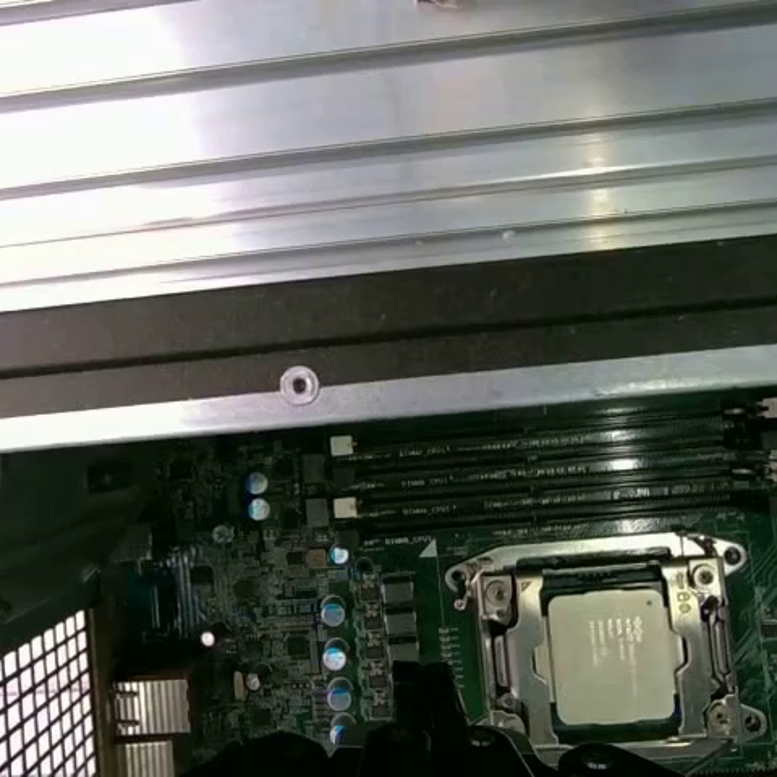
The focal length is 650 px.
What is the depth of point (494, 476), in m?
0.23
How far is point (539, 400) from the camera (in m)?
0.08
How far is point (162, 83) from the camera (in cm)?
26.4
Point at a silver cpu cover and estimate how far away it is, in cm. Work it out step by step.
Location: (606, 640)
Edge pixels: (481, 662), (728, 641)
Size in pixels = √((728 - 481)² + (662 - 641)²) = 248 px
True size ≈ 8.3 cm
Depth = focal length × true size / size in pixels = 650 × 8.3 / 248 = 21.8 cm
